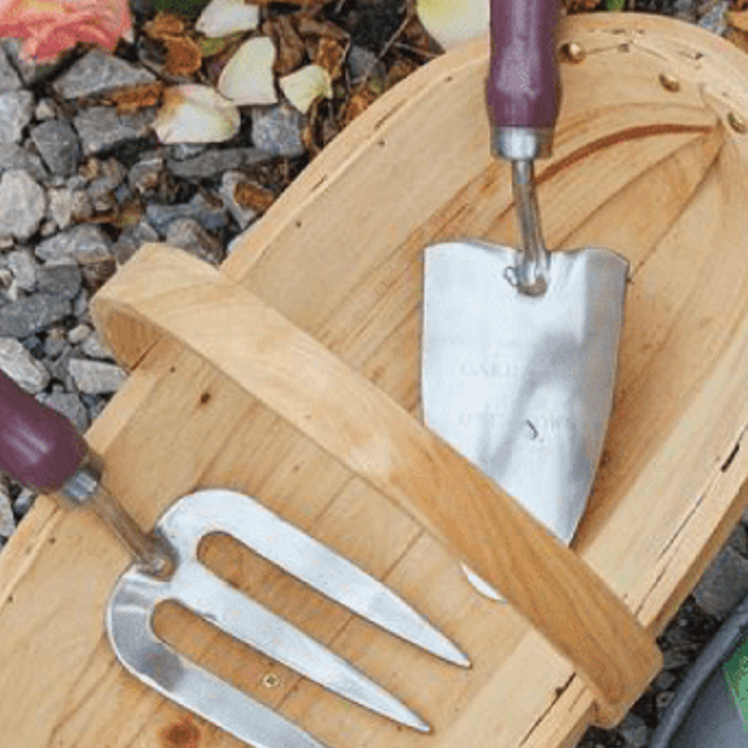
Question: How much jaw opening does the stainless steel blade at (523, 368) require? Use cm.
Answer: Approximately 7.4 cm.

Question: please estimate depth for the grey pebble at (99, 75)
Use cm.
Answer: Maybe 145.2 cm.

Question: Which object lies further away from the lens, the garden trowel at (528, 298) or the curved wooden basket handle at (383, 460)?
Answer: The garden trowel is the more distant one.

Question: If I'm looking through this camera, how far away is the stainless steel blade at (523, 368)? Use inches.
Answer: It's about 51.5 in away.

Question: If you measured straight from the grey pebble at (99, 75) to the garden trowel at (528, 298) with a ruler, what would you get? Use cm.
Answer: Looks like 24.0 cm.

